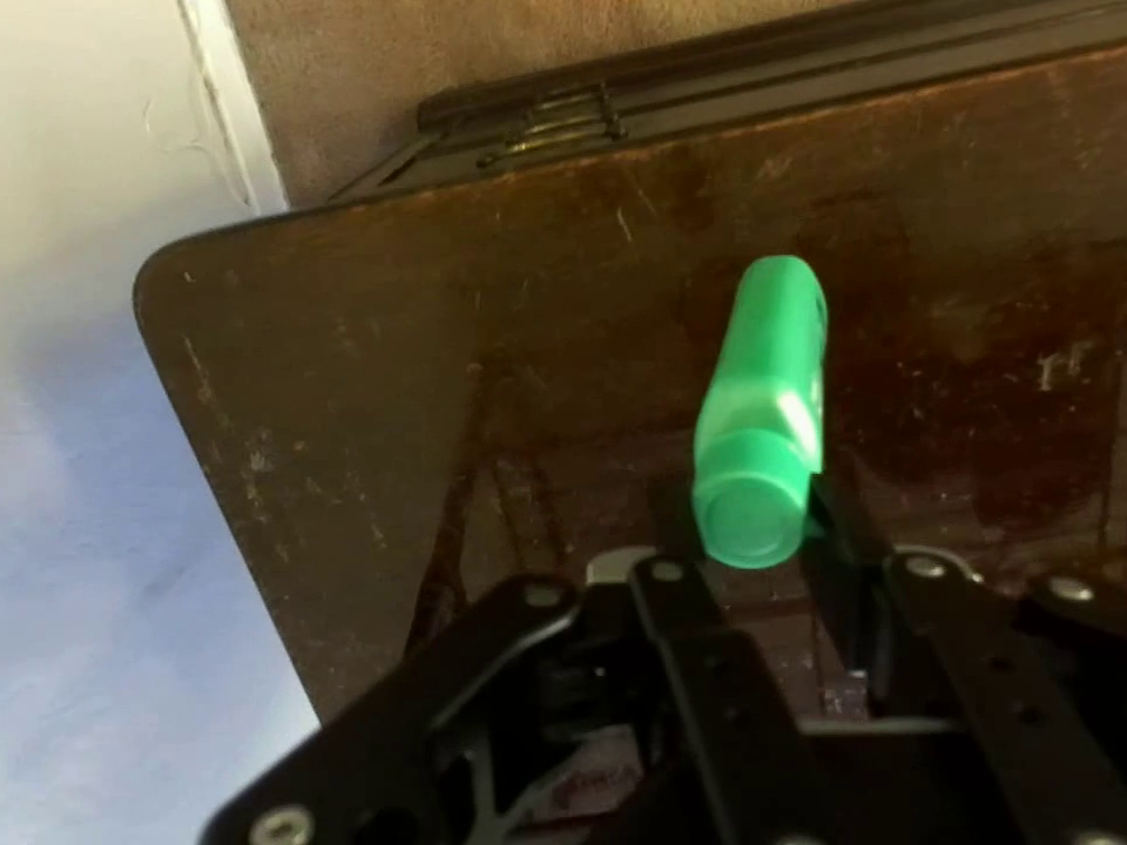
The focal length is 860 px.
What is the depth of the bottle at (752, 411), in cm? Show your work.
Physical size ~ 2.5 cm
Edges: (700, 409), (823, 414)
Apparent size = sqrt((823 - 700)**2 + (414 - 409)**2) = 123 px
Distance from the camera = focal length * physical size / apparent size = 860 * 2.5 / 123 = 17.5 cm
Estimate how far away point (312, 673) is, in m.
0.426
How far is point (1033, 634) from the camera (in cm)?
12.0
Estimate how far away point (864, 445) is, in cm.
37.1
